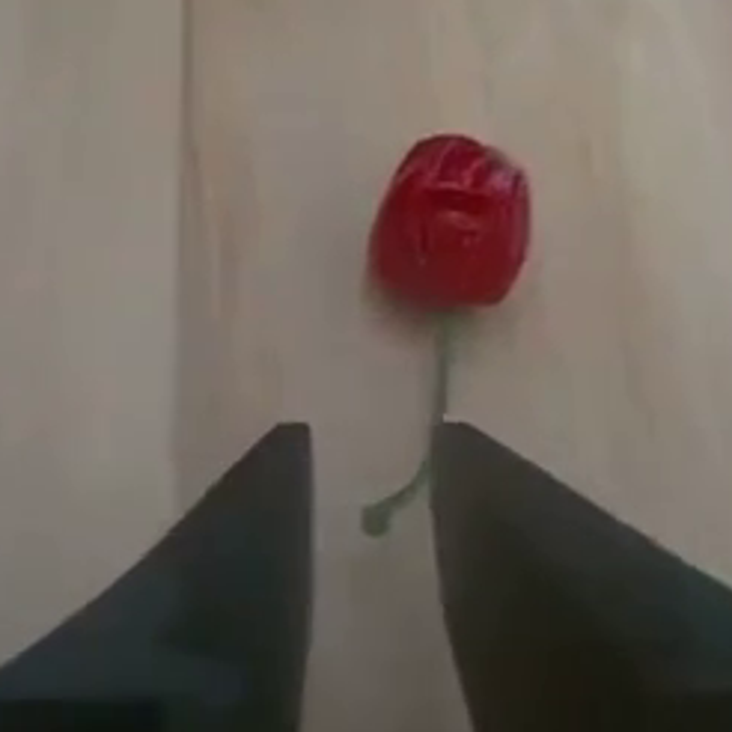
Q1. how wide would u say the red berry at (456, 209) is
Use cm.
A1. 2.1 centimetres

Q2. Depth reading at the red berry at (456, 209)? Use cm.
A2. 13.2 centimetres

